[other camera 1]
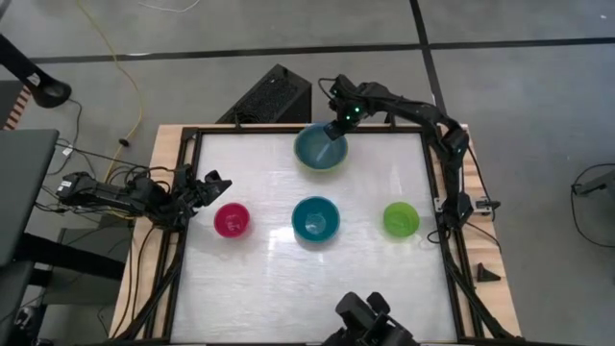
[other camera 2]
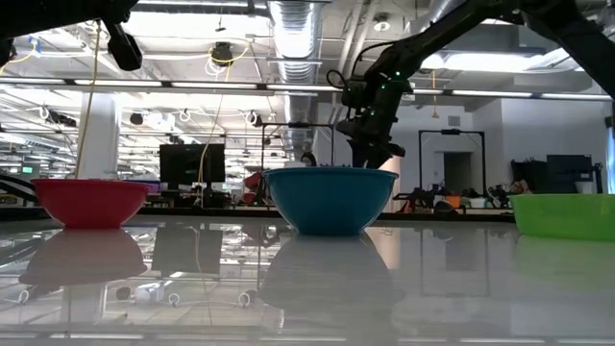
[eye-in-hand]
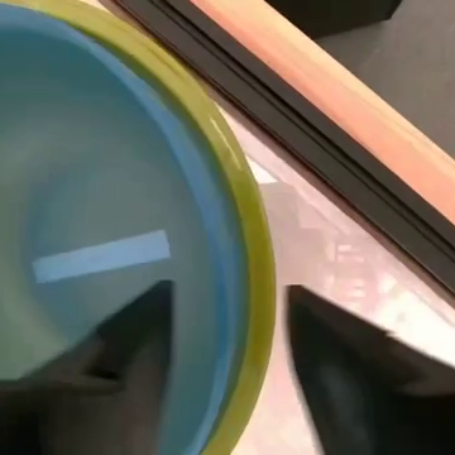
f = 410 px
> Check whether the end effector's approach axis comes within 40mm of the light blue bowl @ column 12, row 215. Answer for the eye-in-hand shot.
No
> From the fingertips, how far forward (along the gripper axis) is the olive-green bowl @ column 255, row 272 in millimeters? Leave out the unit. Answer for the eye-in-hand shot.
8
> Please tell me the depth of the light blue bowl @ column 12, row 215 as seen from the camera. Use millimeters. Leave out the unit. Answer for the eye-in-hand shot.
170
